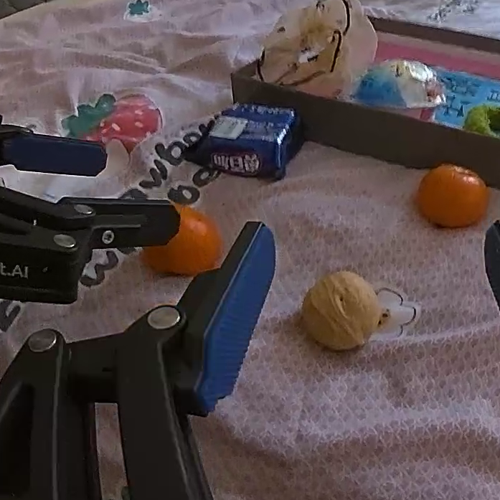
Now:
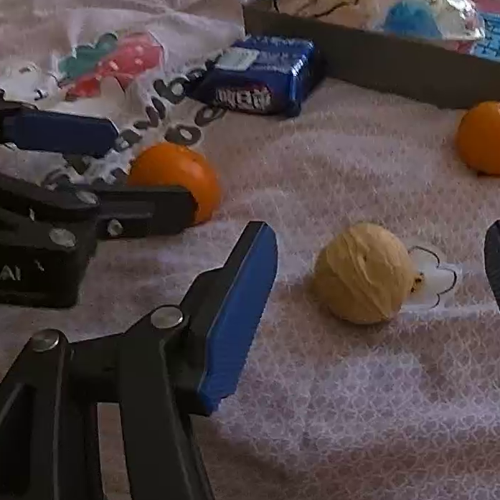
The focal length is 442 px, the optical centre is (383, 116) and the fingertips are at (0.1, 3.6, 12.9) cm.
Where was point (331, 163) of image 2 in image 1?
[312, 220]
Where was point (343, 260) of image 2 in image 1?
[324, 299]
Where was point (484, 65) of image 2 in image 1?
[443, 131]
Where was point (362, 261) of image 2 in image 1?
[338, 301]
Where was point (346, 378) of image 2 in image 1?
[328, 390]
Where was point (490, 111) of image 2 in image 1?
[445, 174]
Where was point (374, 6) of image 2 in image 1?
[347, 74]
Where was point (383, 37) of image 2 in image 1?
[355, 107]
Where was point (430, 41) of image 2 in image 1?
[395, 110]
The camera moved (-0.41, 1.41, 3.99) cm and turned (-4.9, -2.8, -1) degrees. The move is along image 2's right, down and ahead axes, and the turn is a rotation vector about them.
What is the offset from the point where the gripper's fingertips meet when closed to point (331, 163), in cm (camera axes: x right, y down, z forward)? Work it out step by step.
In image 1: (312, 220)
Lens distortion: too large to triangulate
Depth ≈ 19.9 cm
Right of the camera = (x - centre x) · depth / focal length = (331 - 383) · 19.9 / 442 = -2.3 cm
Down from the camera = (y - centre y) · depth / focal length = (163 - 116) · 19.9 / 442 = 2.1 cm
Offset = (right, down, depth) - fingertips = (-2.3, 2.1, 19.9) - (0.1, 3.6, 12.9) = (-2.4, -1.5, 7.0) cm
Is that point where the fingertips would close? no
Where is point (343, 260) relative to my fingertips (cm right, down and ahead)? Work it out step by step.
In image 1: (324, 299)
Lens distortion: too large to triangulate
Depth ≈ 13.5 cm
Right of the camera ≈ -1.3 cm
Down from the camera ≈ 4.6 cm
Offset = (right, down, depth) - fingertips = (-1.3, 4.6, 13.5) - (0.1, 3.6, 12.9) = (-1.4, 1.0, 0.6) cm
Is that point where the fingertips would close? maybe
